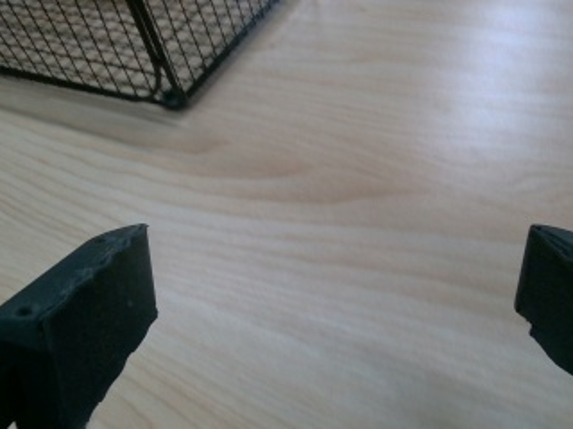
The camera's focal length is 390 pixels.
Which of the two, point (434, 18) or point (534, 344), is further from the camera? Looks like point (434, 18).
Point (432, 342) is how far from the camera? That's 13.8cm.
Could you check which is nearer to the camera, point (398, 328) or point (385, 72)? Point (398, 328) is the nearer one.
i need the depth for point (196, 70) Somewhere near 25.5cm.
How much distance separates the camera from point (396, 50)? Depth: 24.8cm.
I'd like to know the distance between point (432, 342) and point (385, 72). It's about 16.6cm.
